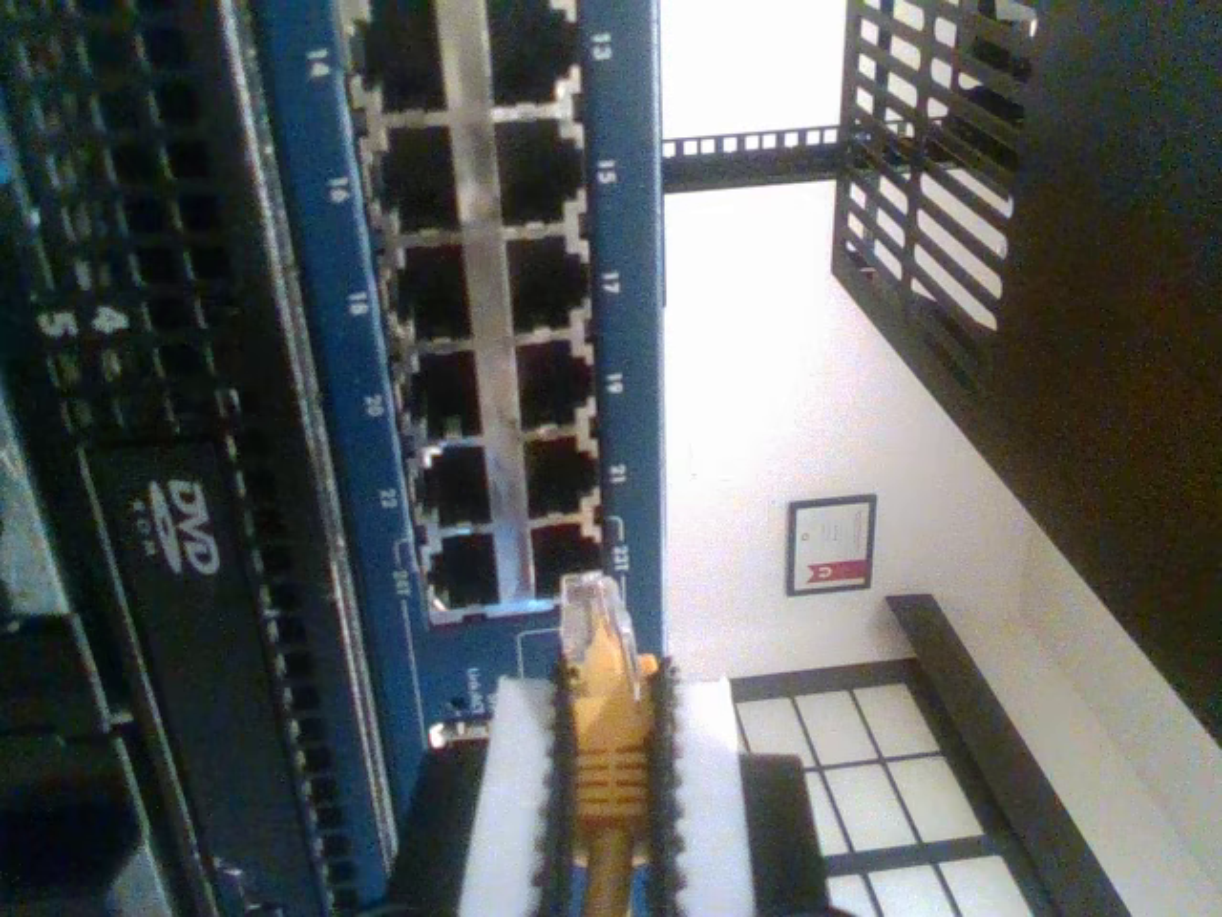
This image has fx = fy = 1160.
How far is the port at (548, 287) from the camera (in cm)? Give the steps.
Real span ~ 1.2 cm
Opposite edges: (544, 240), (553, 327)
Span in the image = sqrt((553 - 544)**2 + (327 - 240)**2) = 87 px
Depth = focal length * real span / span in the image = 1160 * 1.2 / 87 = 16.0 cm
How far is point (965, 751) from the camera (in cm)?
497.4
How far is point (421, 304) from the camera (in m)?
0.149
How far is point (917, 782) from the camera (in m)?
4.795
